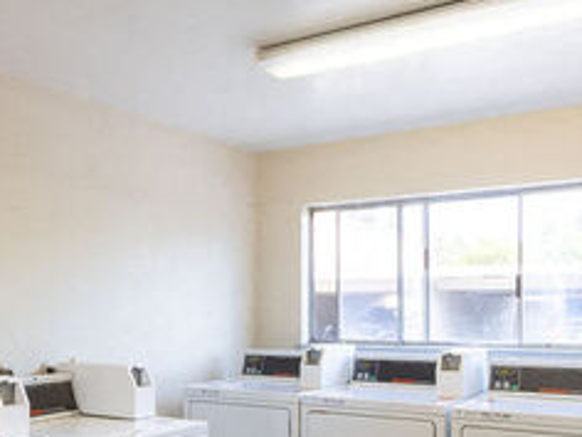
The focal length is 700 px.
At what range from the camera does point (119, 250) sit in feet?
11.9

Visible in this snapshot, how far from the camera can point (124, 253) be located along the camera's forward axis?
367cm

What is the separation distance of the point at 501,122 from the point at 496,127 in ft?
0.11

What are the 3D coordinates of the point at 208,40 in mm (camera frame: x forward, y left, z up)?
(2886, 348, 690)

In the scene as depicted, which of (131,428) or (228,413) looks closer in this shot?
(131,428)

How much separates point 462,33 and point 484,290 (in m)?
1.99

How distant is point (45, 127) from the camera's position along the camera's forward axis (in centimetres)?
329

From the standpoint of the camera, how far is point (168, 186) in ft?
13.3

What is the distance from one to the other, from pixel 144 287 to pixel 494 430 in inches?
75.1

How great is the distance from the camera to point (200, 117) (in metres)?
3.98

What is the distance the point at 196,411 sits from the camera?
151 inches

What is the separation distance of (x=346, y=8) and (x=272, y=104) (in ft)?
3.82

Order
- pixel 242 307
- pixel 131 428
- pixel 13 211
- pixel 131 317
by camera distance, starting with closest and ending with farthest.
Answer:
pixel 131 428 → pixel 13 211 → pixel 131 317 → pixel 242 307

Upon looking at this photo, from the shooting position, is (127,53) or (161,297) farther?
(161,297)

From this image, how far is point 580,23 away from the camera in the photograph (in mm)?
2887

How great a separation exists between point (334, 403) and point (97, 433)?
1397 millimetres

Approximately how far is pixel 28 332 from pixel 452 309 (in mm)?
2518

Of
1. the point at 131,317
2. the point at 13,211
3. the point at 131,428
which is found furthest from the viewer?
the point at 131,317

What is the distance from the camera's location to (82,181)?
346cm

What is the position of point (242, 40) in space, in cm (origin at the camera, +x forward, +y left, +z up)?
(290, 21, 69)

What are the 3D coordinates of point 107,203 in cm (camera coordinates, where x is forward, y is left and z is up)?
(359, 97, 7)

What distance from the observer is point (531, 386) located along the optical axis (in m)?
3.59

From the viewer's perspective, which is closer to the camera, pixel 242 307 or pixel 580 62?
pixel 580 62
